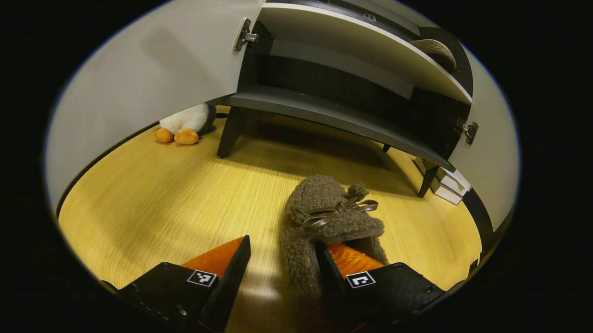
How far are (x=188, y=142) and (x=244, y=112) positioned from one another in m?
0.14

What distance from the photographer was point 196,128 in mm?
283

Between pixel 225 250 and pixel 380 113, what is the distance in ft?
1.77

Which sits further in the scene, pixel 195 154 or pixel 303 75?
pixel 303 75

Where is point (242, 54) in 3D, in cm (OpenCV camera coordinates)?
(-7.9, -19.7, 17.6)

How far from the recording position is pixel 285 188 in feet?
0.80

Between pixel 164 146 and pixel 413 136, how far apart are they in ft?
2.02

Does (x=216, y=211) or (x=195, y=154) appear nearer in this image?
(x=216, y=211)

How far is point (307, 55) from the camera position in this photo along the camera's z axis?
333mm

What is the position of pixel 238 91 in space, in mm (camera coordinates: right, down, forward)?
(-104, -158, 249)

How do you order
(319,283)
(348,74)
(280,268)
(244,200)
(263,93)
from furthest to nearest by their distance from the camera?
(348,74) > (263,93) > (244,200) > (280,268) > (319,283)

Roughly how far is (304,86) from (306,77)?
0.104 ft

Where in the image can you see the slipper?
[319,213]

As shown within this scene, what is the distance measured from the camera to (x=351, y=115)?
0.27m

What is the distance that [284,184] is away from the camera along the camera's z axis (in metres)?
0.25

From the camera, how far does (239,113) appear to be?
0.799 feet

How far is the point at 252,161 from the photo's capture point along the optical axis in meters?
0.28

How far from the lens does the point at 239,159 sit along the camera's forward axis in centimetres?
27.6
